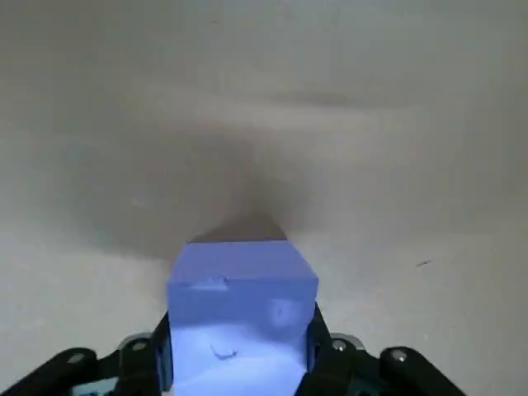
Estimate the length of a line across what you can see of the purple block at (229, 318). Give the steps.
Actual size ≈ 5.5 cm
Edge pixels: (169, 318), (311, 318)
Size in the image = 311 − 169 = 142 px
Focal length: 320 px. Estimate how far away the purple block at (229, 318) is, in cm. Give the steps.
Distance from the camera = focal length × actual size ÷ size in the image = 320 × 5.5 ÷ 142 = 12.4 cm
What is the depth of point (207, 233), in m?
0.180
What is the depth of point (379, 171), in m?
0.188
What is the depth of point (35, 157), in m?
0.164
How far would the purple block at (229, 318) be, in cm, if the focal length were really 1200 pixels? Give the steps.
Distance from the camera = focal length × actual size ÷ size in the image = 1200 × 5.5 ÷ 142 = 46.5 cm
